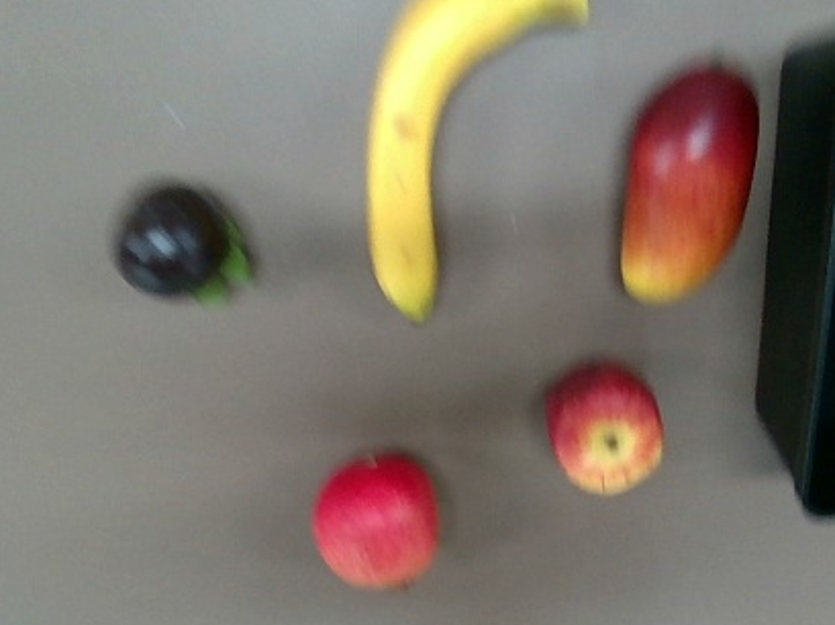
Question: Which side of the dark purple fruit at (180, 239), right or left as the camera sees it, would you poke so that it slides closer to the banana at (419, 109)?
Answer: Left.

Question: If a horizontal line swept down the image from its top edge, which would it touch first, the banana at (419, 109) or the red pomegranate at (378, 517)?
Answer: The banana.

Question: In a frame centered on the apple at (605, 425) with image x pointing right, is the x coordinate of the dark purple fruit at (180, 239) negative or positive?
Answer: Negative.

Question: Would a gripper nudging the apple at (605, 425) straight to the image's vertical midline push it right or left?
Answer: Left.

